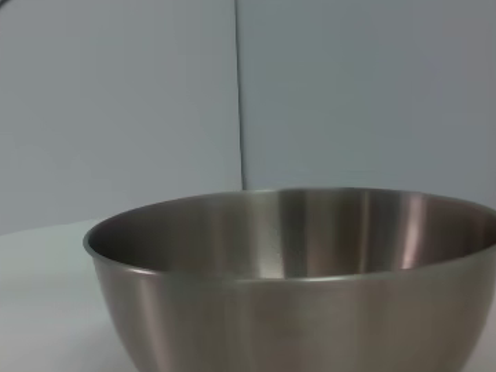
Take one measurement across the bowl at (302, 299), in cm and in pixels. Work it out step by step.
True size ≈ 17.9 cm
Opposite edges: (112, 317), (490, 307)
Apparent size = sqrt((490 - 112)^2 + (317 - 307)^2) = 378 px
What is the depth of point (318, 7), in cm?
91.8
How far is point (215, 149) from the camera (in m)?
1.038
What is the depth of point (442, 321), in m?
0.366
